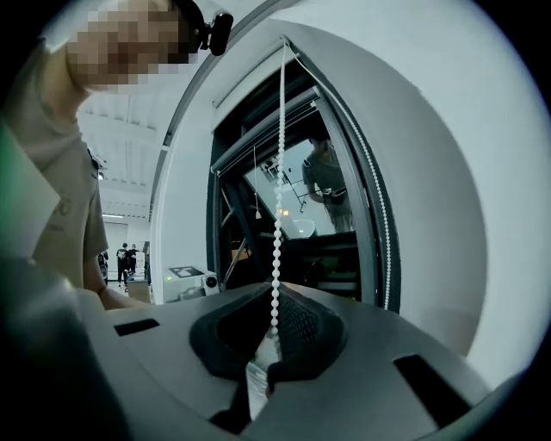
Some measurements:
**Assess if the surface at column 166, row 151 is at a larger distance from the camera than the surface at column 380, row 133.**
Yes

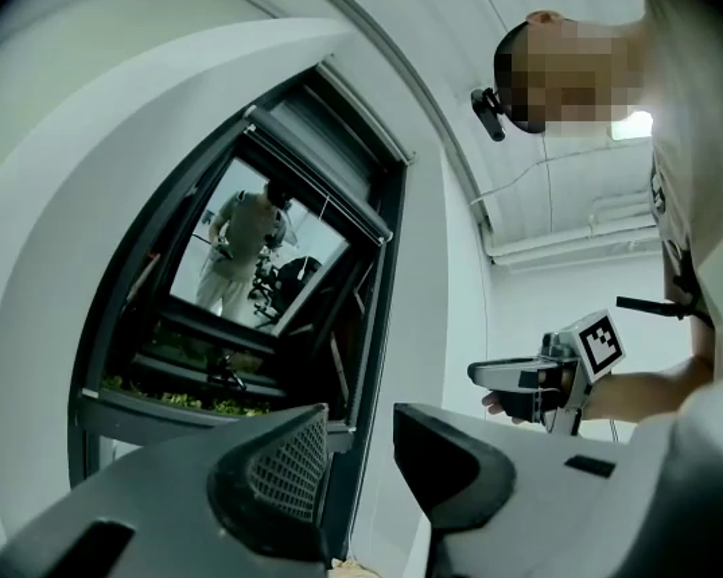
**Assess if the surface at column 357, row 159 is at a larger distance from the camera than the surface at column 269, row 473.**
Yes

